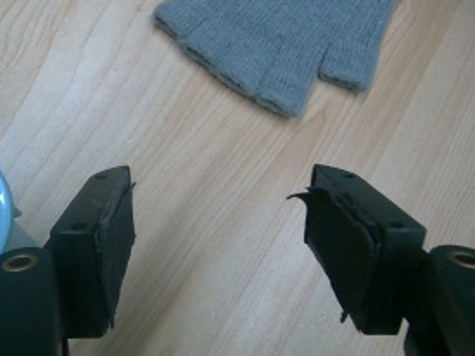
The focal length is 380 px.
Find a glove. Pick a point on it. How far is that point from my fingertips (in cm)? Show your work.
Where the fingertips would meet: at (229, 227), depth ~ 11.4 cm
Glove: at (266, 40), depth ~ 20.2 cm
Ahead = object depth - fingertip depth = 20.2 - 11.4 = 8.8 cm
Right of the fingertips ~ 2.8 cm
Down from the fingertips ~ -9.5 cm
Total distance = sqrt(ahead**2 + right**2 + down**2) = sqrt(8.8**2 + 2.8**2 + (-9.5)**2) = 13.2 cm
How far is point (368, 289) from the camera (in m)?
0.078
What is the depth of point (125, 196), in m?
0.097
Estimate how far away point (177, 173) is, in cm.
17.7
